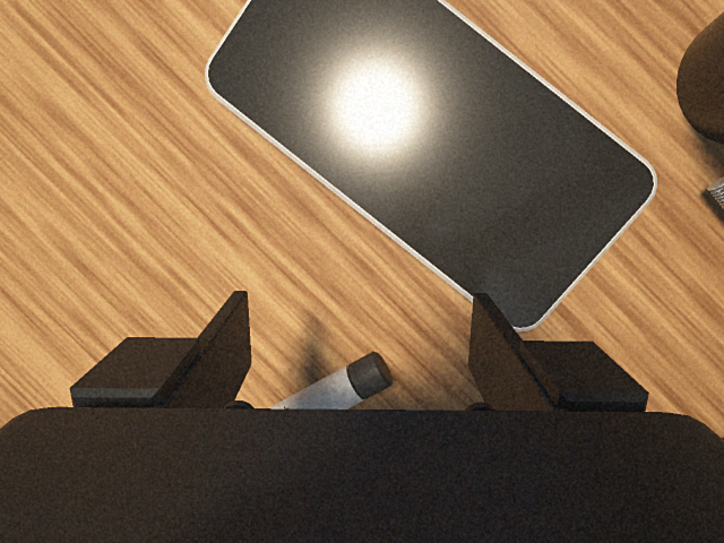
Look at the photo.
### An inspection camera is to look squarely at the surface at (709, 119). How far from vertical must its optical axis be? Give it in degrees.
83

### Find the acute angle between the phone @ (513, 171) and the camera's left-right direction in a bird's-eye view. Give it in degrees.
38

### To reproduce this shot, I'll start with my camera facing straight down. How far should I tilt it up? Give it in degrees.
10

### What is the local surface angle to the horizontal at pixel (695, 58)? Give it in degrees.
83

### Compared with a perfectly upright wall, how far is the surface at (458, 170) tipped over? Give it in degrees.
90

